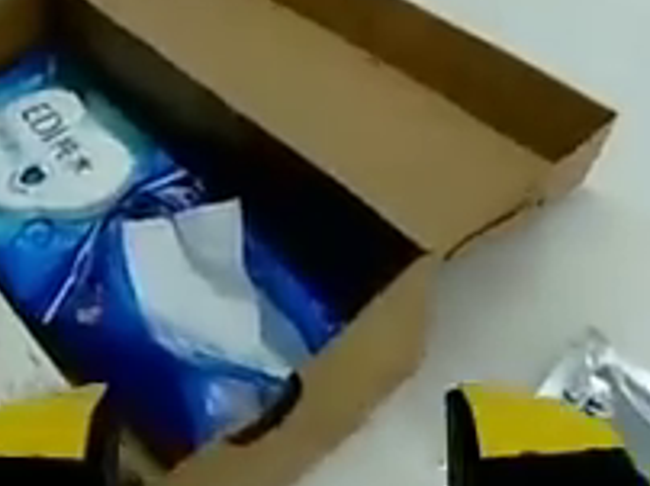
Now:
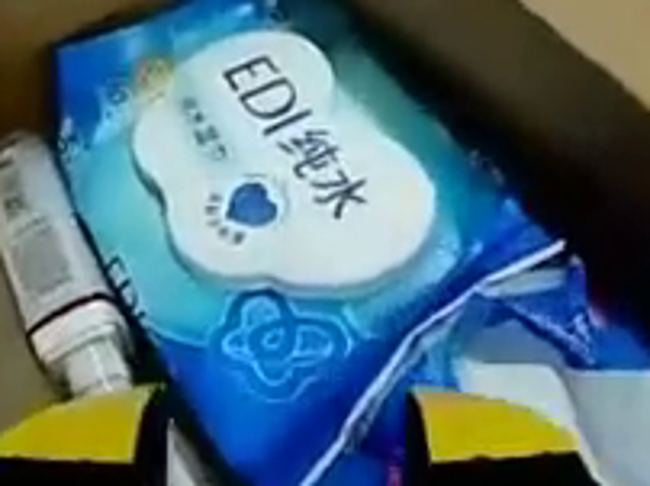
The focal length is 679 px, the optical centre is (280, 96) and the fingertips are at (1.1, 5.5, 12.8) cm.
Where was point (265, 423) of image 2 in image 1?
[37, 278]
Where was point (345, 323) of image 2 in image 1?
[82, 228]
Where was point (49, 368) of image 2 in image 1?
out of view
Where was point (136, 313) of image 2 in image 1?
out of view
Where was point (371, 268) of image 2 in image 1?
[93, 199]
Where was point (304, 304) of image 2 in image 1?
[61, 222]
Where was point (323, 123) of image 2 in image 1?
[74, 133]
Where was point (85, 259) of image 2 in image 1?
out of view
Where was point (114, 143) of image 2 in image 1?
out of view
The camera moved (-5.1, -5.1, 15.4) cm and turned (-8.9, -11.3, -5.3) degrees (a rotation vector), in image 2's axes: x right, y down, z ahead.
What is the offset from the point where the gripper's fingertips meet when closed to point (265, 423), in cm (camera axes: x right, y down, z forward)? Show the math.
In image 1: (37, 278)
Lens distortion: noticeable, but triangulation still works here
With the camera's turn undone = (37, 278) rotated by (8.9, 11.3, 5.3) degrees = (174, 147)
Parallax in y = 147 - 423 = -276 px
Pixels from centre = 147 - 96 = 51 px
Depth = (focal length * move down - pixels from centre * move ahead) / parallax = (679 * (-5.1) - 51 * 15.4) / (-276) = (-3462.9 - 785.4) / (-276) = -4248.3 / (-276) = 15.4 cm
Right of the camera: about -0.4 cm
Down from the camera: about 8.1 cm
From the fingertips = (right, down, depth) - fingertips = (-0.4, 8.1, 15.4) - (1.1, 5.5, 12.8) = (-1.5, 2.6, 2.6) cm
Between the fingers? no
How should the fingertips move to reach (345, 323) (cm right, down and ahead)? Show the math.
In image 1: (82, 228)
Lens distortion: small
With the camera's turn undone = (82, 228) rotated by (8.9, 11.3, 5.3) degrees = (217, 106)
Parallax in y = 106 - 323 = -217 px
Pixels from centre = 106 - 96 = 10 px
Depth = (focal length * move down - pixels from centre * move ahead) / parallax = (679 * (-5.1) - 10 * 15.4) / (-217) = (-3462.9 - 154) / (-217) = -3616.9 / (-217) = 16.7 cm
Right of the camera: about 1.7 cm
Down from the camera: about 5.8 cm
From the fingertips = (right, down, depth) - fingertips = (1.7, 5.8, 16.7) - (1.1, 5.5, 12.8) = (0.6, 0.3, 3.9) cm
Between the fingers? no
